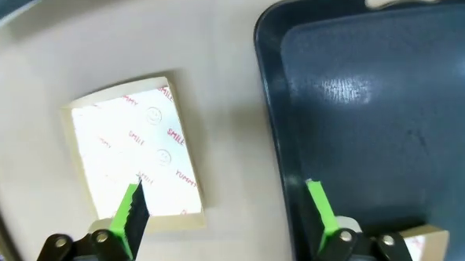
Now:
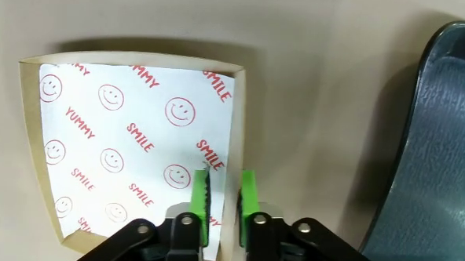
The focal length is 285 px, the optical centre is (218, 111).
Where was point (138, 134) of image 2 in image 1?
[135, 136]
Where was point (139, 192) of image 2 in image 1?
[144, 176]
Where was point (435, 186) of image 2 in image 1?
[335, 117]
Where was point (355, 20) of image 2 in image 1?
[225, 33]
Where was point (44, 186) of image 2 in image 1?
[85, 185]
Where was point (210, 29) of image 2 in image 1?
[153, 66]
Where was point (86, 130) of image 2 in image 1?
[106, 144]
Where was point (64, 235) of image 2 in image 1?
[102, 220]
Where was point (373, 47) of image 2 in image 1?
[242, 43]
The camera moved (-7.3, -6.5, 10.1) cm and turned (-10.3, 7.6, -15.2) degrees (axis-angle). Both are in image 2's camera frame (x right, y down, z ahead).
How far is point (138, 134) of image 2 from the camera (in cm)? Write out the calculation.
Same point in image 1: (135, 136)
Lens distortion: small
Corrected for the turn = (135, 136) rotated by (10.3, -7.6, 15.2) degrees = (95, 56)
Parallax in y = 56 - 134 = -78 px
Pixels from centre = 56 - 111 = -55 px
Depth = (focal length · move down - pixels from centre · move ahead) / parallax = (285 · (-6.5) - (-55) · 10.1) / (-78) = (-1852.5 - (-555.5)) / (-78) = -1297 / (-78) = 16.6 cm
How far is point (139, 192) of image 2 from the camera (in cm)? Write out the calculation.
Same point in image 1: (144, 176)
Lens distortion: too large to triangulate
Estimated depth ≈ 17.8 cm
